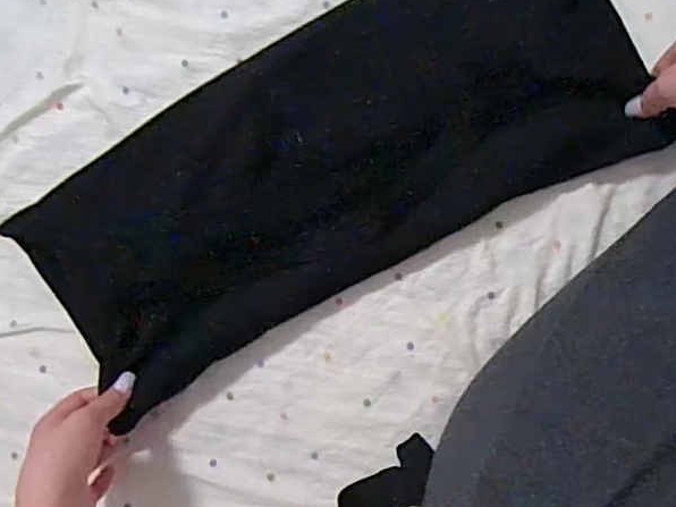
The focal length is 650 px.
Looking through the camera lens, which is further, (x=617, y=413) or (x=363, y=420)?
(x=363, y=420)

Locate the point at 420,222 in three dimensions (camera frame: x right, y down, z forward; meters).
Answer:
(0.065, -0.023, 0.505)

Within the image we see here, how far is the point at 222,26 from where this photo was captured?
0.551 meters

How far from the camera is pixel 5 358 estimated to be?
570 mm

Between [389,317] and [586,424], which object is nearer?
[586,424]

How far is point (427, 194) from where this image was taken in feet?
1.642

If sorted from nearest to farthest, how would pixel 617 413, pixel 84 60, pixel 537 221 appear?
pixel 617 413, pixel 537 221, pixel 84 60

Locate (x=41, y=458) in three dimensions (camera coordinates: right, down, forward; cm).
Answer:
(-19.3, 13.5, 44.4)

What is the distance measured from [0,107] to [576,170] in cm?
48.4

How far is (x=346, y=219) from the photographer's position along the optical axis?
0.511 m

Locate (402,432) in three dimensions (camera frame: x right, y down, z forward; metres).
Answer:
(0.051, 0.141, 0.508)

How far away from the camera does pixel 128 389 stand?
51.8 centimetres

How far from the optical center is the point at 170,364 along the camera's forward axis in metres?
0.523

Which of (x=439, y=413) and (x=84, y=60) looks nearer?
(x=439, y=413)

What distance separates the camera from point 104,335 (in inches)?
21.00

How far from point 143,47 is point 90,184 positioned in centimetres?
12.7

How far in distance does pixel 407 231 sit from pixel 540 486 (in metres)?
0.219

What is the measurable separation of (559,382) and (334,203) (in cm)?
21.8

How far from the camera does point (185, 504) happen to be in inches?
20.85

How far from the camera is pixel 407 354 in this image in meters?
0.512

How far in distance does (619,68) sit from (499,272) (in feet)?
0.565

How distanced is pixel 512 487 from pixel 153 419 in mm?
295

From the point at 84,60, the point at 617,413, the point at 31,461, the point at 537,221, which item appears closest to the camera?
the point at 617,413
